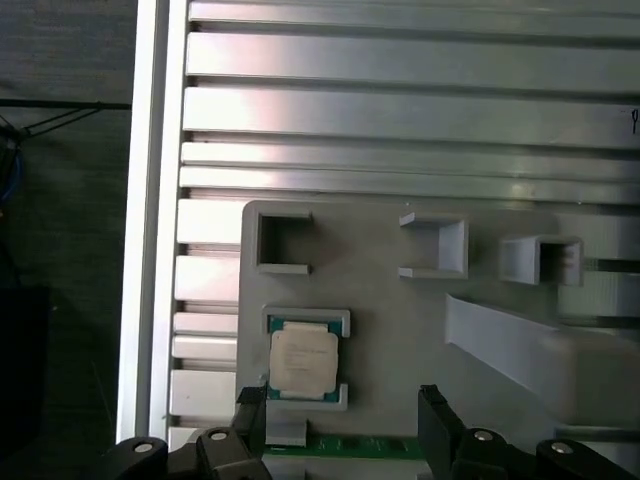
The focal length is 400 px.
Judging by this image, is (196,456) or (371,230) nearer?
(196,456)

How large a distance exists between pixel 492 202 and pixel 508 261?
0.045 meters

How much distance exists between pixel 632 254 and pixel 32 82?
4.764ft

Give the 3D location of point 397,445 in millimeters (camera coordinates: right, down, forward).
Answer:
(51, 130, 255)

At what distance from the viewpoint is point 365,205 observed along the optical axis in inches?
10.72

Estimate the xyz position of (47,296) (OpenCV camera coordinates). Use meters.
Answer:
(-0.762, 0.147, 1.106)

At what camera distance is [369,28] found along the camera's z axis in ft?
0.927

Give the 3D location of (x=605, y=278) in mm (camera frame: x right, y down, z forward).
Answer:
(202, 24, 276)

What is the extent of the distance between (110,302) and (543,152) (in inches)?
44.97

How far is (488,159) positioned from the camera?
0.916 feet

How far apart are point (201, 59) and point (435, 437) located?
0.907ft

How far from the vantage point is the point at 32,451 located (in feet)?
3.598

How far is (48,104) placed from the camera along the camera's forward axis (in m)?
0.945

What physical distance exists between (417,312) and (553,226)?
0.113 metres

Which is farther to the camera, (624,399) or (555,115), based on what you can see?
(555,115)

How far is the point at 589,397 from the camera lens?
0.423ft

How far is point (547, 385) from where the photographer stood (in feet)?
0.454

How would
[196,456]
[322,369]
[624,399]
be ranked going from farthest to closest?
[322,369] > [624,399] > [196,456]

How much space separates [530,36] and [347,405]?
29.0cm

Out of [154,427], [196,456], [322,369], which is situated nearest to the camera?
[196,456]

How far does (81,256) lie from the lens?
3.679ft

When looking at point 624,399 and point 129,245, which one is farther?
point 129,245

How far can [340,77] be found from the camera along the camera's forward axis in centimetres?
28.0
